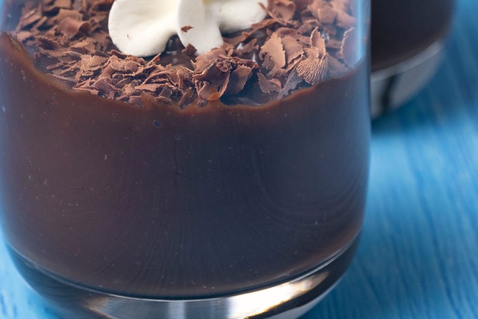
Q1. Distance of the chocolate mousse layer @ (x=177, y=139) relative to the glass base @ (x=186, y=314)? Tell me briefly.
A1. About 4.1 cm, straight-line.

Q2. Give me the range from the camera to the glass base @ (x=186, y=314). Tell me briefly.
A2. Roughly 41.0 cm from the viewpoint.

